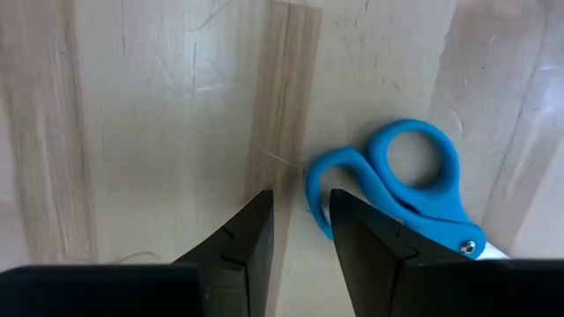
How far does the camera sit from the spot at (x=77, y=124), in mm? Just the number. 103
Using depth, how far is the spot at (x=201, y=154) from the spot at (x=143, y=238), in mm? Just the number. 44
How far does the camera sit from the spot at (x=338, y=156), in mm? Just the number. 108
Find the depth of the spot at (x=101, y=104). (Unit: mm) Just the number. 101
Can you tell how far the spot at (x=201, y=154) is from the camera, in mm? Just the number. 110
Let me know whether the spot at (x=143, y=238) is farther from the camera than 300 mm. No.
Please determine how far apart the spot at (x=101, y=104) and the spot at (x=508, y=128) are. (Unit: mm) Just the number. 158
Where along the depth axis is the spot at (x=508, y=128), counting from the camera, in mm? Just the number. 117
